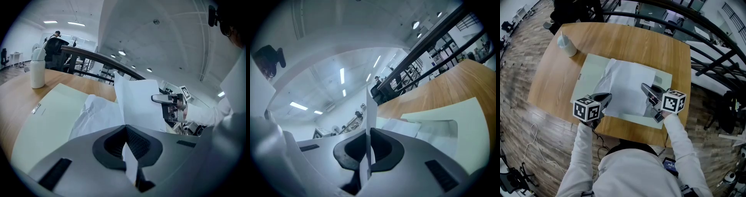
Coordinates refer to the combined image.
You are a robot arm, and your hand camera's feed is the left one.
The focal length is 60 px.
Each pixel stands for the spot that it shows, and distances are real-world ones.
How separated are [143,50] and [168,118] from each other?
16.714ft

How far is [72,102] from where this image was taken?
0.571 feet

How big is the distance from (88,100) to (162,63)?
5840mm

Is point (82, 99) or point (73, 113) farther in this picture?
point (82, 99)

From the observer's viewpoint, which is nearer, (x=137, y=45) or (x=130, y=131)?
(x=130, y=131)

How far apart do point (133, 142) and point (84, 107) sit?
204 mm

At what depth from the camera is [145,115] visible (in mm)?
177

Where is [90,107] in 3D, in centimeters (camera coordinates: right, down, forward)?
(-13.5, 4.0, 21.6)

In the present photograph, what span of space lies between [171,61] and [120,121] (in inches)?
214.17

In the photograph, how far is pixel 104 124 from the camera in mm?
194

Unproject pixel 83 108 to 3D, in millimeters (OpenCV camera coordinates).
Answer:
(-148, 39, 190)

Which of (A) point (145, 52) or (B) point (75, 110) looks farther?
(A) point (145, 52)

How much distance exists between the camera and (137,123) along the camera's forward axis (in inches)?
6.29

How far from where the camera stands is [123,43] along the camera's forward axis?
3376 mm

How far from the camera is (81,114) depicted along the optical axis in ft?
0.55

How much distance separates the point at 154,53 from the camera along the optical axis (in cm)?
336.2

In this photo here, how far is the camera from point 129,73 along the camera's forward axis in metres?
0.77
